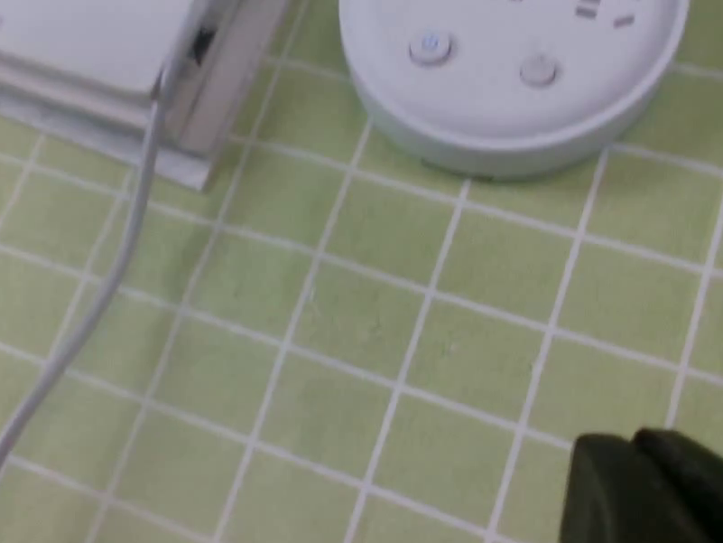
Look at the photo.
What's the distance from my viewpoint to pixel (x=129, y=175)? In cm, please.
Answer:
Maybe 36.0 centimetres.
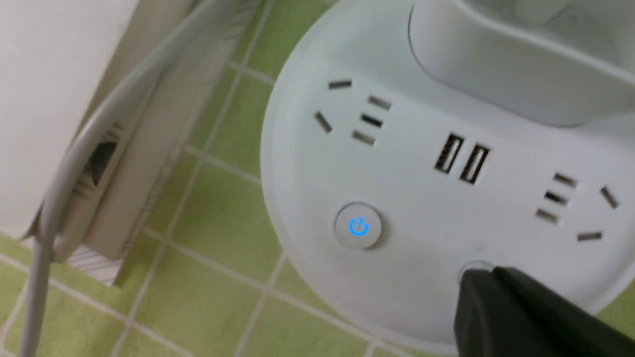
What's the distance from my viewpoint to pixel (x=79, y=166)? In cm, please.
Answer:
Maybe 15.2 centimetres.
